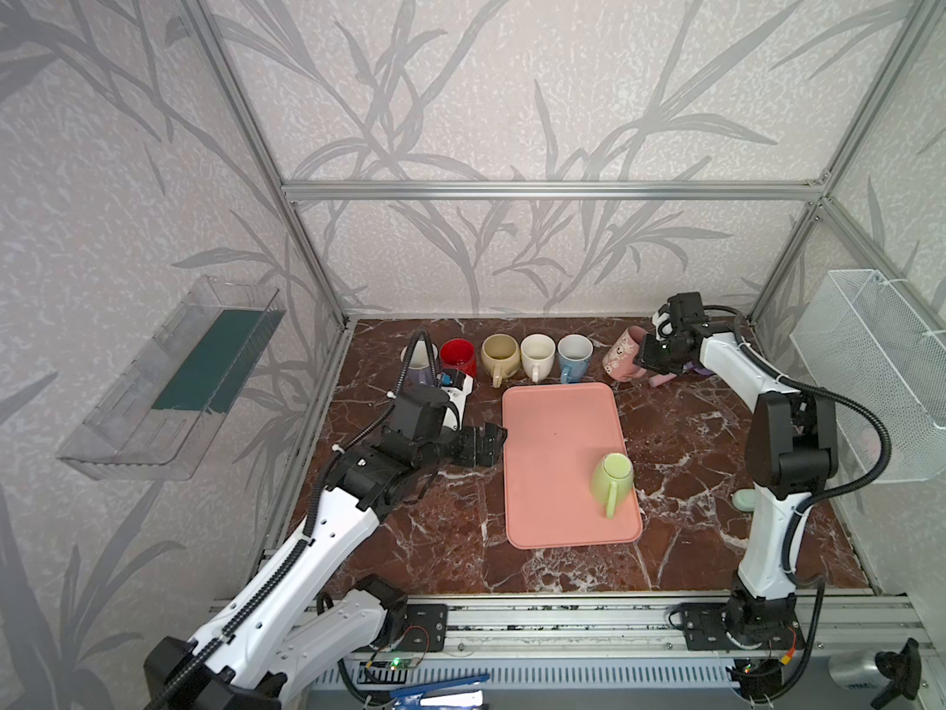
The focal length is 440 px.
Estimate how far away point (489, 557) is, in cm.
83.2
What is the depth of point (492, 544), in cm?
84.8
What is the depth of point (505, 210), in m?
1.034
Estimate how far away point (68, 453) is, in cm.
54.1
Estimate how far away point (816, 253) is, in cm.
103.5
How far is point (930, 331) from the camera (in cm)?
70.1
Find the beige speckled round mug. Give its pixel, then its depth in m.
(498, 352), 1.106 m
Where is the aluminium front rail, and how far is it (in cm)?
(580, 640), 74.4 cm
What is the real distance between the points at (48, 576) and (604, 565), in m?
0.793
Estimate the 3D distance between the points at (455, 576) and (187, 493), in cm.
48.0
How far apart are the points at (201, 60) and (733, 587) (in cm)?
125.8
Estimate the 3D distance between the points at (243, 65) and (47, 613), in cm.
88.0
